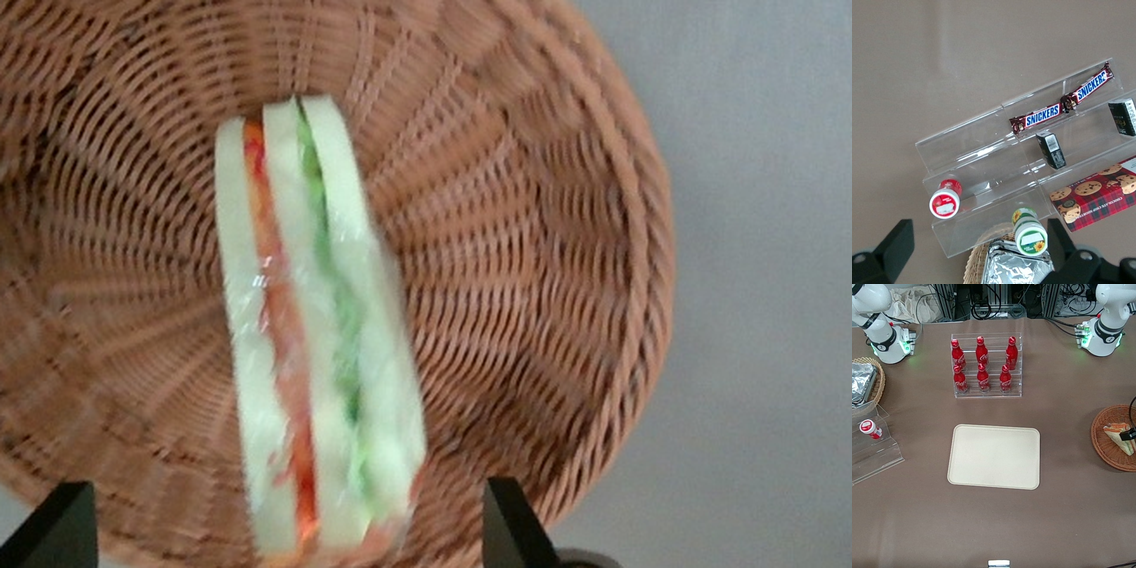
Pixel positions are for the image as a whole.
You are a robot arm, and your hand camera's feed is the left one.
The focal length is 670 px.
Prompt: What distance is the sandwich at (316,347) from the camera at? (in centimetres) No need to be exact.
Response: Maybe 20 cm.

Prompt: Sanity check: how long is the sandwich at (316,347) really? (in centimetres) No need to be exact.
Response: Around 15 cm long.

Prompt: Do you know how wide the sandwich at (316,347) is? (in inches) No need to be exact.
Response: 2 in, roughly.

